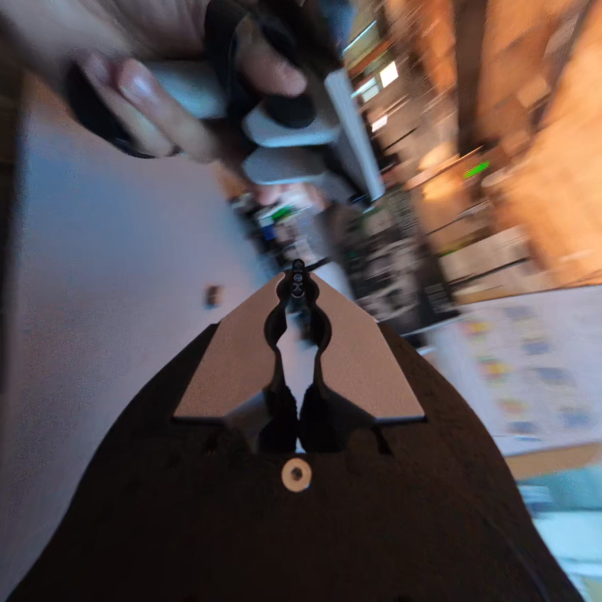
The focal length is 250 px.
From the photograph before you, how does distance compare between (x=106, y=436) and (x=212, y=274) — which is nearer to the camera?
(x=106, y=436)

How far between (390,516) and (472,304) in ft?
2.060

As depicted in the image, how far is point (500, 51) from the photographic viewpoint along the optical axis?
13.136ft

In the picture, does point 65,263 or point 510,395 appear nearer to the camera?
point 65,263

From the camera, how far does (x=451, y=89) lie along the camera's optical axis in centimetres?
466.4

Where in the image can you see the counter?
(97, 293)

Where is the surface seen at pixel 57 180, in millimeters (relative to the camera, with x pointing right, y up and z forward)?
(-148, 73, 153)

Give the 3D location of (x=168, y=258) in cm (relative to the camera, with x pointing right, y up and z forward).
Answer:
(-10.4, 3.3, 19.8)

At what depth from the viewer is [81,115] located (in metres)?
0.129

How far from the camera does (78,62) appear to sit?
0.118m

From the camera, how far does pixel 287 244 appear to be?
303mm

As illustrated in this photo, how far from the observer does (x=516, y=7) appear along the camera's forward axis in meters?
3.454

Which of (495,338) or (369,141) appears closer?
(495,338)

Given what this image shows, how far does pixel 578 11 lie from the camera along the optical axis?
2.505 metres

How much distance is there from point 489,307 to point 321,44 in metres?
0.602

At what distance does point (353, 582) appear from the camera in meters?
0.038

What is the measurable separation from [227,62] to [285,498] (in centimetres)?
16.6

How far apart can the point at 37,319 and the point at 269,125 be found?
0.148 meters
